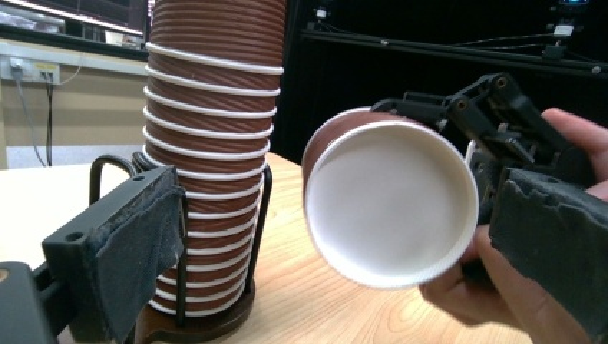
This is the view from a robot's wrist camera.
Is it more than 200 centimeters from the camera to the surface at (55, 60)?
no
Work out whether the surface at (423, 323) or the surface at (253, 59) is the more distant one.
the surface at (423, 323)
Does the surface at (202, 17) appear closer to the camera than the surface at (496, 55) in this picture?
yes
